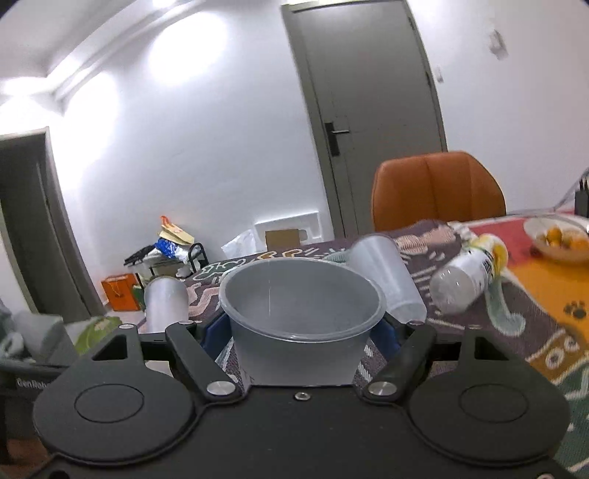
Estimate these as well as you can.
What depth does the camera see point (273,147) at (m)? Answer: In camera coordinates, point (273,147) has a depth of 1.713 m.
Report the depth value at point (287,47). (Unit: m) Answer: The camera is separated from point (287,47) by 1.470 m.
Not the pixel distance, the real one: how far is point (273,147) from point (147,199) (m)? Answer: The distance separating point (273,147) and point (147,199) is roughly 1.087 m.
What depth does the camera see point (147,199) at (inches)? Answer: Point (147,199) is at a depth of 75.0 in.
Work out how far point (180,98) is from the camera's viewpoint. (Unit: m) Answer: In this image, the depth of point (180,98) is roughly 1.631 m.
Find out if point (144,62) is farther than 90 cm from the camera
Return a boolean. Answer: true
